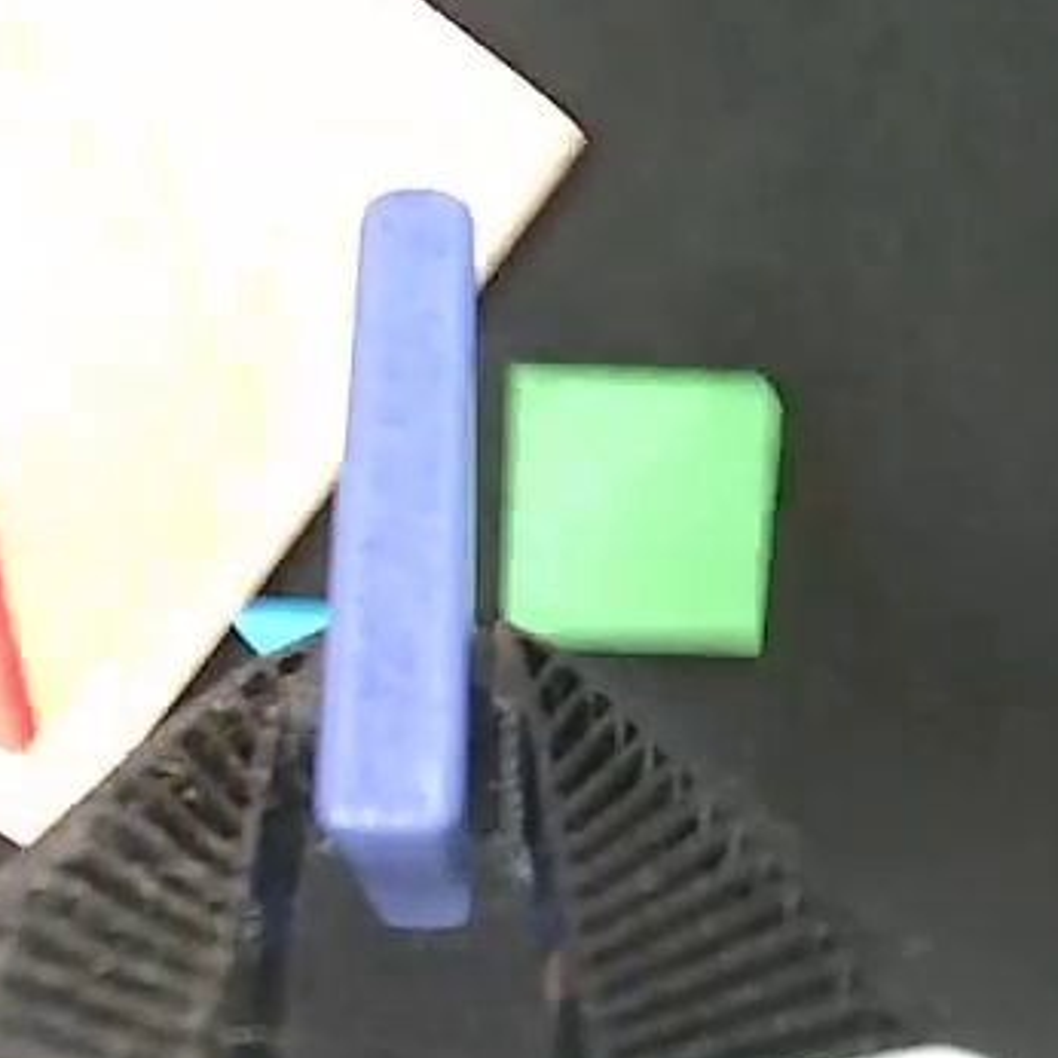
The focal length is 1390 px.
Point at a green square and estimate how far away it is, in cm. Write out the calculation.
Pixel: (640, 509)
Opposite edges: (635, 651), (644, 367)
Size in pixels = sqrt((644 - 635)**2 + (651 - 367)**2) = 284 px
Actual size ~ 4.0 cm
Depth = focal length * actual size / size in pixels = 1390 * 4.0 / 284 = 19.6 cm
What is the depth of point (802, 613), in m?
0.208
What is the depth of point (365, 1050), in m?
0.212
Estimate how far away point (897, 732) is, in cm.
21.4
